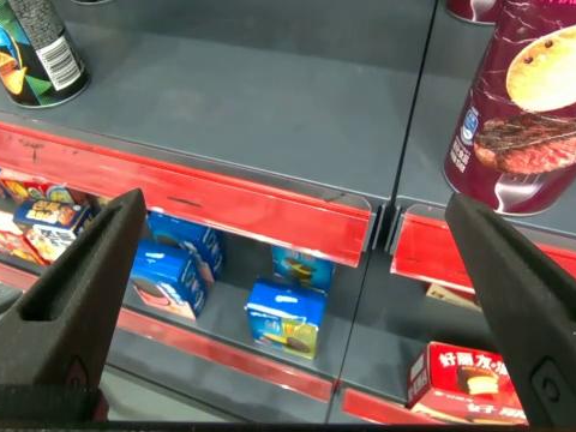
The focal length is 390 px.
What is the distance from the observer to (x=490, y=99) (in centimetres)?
19.0

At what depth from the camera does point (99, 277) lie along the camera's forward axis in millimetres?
87

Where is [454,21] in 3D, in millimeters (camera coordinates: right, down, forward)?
(148, -175, 355)

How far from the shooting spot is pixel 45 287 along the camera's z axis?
7.9cm

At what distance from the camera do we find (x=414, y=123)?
27.4cm

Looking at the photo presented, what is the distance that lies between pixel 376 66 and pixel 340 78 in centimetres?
3.3

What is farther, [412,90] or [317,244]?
[412,90]

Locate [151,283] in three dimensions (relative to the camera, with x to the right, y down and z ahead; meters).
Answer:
(-0.181, 0.090, 0.512)

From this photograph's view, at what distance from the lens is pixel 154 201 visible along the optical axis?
283 millimetres

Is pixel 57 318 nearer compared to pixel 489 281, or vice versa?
pixel 57 318

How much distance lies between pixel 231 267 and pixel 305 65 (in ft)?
1.24

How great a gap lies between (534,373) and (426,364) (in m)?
0.43

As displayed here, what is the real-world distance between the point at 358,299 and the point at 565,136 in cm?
46.0

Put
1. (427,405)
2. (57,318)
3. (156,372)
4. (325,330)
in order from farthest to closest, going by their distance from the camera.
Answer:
(156,372), (325,330), (427,405), (57,318)

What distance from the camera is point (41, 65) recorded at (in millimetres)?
279

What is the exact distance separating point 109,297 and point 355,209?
0.17m

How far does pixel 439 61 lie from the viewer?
1.039 ft

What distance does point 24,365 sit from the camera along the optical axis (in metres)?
0.06

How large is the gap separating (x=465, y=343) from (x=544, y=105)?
0.47 metres

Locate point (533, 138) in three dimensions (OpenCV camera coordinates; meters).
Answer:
(0.115, -0.036, 0.188)

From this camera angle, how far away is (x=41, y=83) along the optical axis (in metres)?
0.29

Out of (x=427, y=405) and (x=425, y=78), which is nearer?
(x=425, y=78)

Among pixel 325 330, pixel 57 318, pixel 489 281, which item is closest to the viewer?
pixel 57 318
